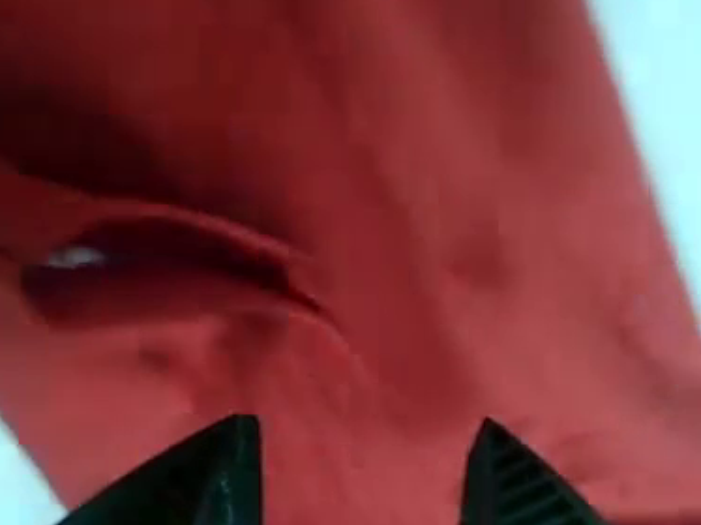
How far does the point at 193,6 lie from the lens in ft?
0.471

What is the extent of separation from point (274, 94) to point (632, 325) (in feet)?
0.270

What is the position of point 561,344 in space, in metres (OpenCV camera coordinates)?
(0.041, 0.016, 0.166)

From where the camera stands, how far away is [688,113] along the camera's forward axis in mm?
156

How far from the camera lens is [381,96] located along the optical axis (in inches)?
5.85

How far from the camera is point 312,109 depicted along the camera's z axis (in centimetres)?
15.0

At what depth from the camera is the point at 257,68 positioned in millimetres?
148

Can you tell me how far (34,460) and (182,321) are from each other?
0.148 ft

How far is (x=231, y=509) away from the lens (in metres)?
0.120

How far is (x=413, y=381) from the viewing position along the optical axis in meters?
0.168

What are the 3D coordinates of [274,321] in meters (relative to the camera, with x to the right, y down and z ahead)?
(-0.014, 0.011, 0.160)

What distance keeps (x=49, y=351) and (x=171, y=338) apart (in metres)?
0.023

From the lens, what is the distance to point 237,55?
147 mm

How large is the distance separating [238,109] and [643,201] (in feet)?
0.249

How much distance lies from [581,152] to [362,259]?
44mm

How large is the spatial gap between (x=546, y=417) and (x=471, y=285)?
1.31 inches

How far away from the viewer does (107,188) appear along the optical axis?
152 mm

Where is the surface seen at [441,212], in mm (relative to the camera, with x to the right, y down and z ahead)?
(16, -9, 156)
